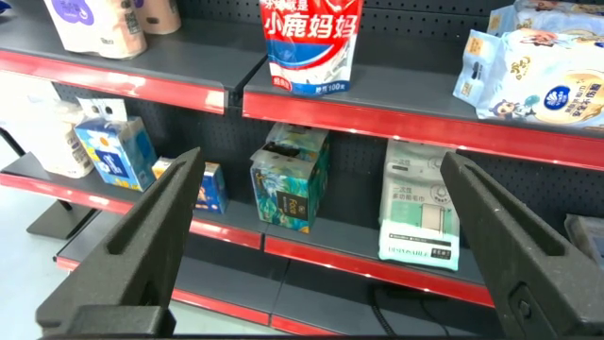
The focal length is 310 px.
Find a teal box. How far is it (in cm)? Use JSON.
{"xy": [116, 142], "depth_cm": 72.5}
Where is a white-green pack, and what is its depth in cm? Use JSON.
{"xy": [418, 215], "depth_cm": 71.3}
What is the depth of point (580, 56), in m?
0.365
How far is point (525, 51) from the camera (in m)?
0.373
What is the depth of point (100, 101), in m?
0.729
